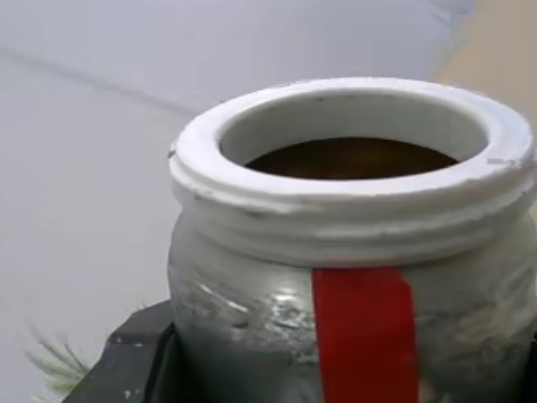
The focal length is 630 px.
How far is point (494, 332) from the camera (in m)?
0.068
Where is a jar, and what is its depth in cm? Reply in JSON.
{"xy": [353, 348], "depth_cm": 6.3}
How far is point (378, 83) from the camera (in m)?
0.082
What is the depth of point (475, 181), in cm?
6.2
